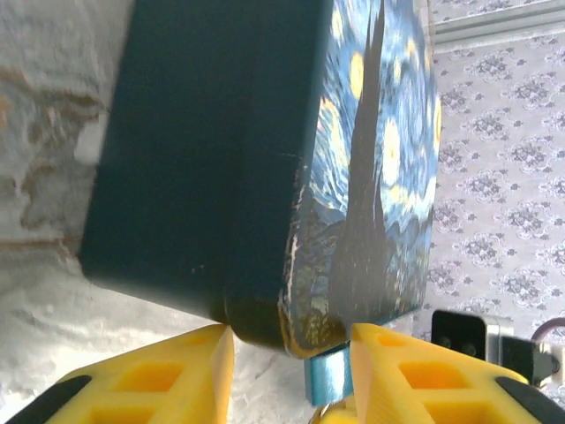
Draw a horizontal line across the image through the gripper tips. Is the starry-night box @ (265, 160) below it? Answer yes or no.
no
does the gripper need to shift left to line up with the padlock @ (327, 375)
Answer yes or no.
no
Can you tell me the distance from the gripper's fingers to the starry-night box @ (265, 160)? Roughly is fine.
5cm
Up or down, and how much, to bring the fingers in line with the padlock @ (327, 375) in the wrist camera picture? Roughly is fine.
down: 5cm
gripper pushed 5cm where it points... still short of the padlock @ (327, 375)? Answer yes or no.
no
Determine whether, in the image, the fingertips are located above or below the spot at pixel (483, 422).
above
